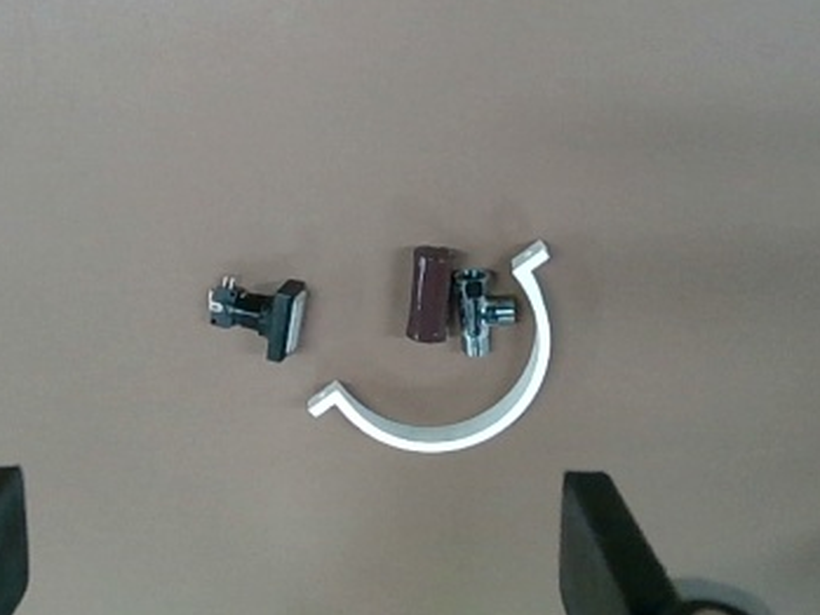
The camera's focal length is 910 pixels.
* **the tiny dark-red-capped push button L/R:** right
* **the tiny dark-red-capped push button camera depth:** 0.608 metres
